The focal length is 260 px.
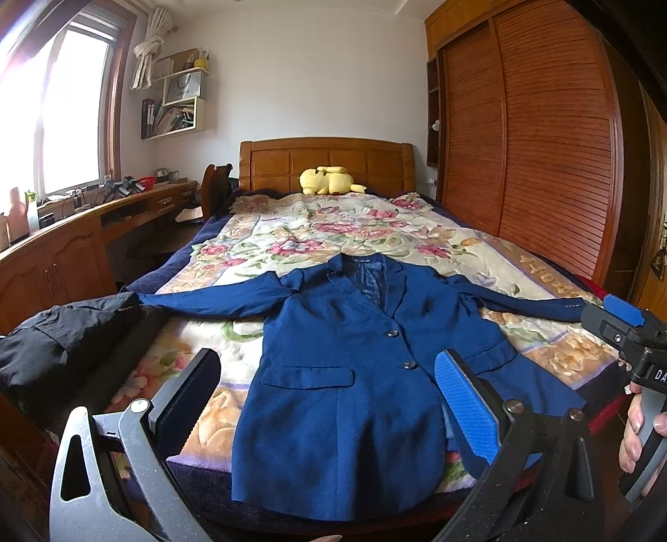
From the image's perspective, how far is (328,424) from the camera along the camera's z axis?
25.9 cm

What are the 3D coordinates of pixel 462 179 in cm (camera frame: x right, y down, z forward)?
(84.7, -63.2, 137.1)

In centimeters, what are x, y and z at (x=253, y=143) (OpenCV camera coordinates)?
(-57.5, -105.6, 173.9)

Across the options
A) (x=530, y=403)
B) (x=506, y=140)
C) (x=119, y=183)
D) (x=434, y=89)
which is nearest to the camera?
(x=530, y=403)

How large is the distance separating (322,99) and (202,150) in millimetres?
1050

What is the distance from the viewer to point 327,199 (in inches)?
62.92

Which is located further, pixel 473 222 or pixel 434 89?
pixel 434 89

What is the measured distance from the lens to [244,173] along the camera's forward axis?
178.9 cm

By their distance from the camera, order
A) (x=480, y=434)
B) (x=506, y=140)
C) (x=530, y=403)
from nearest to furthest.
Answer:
1. (x=480, y=434)
2. (x=530, y=403)
3. (x=506, y=140)

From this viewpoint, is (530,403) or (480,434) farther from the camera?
(530,403)

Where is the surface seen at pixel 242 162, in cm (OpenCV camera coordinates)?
(-65.6, -90.4, 176.7)

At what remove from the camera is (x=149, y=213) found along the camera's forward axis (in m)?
1.238

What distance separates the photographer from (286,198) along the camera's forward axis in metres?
1.611

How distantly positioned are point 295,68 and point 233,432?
2.261m

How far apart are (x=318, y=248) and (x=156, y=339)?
23.63 inches

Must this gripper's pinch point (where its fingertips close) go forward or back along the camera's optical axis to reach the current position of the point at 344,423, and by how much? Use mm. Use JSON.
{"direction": "forward", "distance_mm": 126}

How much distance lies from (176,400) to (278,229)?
3.498 ft

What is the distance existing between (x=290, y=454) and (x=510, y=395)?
1.010ft

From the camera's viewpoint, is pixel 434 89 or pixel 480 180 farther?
pixel 434 89

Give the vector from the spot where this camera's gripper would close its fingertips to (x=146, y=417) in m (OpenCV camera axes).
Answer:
(-0.058, 0.010, -0.071)

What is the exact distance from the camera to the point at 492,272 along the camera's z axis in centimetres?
70.9

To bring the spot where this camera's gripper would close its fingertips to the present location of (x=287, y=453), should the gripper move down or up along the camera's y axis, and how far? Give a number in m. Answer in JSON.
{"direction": "down", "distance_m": 0.143}

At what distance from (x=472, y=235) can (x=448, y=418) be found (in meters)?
0.866

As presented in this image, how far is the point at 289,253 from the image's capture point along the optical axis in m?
0.835

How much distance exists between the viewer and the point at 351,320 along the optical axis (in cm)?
48.2

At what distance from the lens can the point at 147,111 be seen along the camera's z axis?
1323mm

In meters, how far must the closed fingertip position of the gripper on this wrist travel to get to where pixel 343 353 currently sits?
0.275
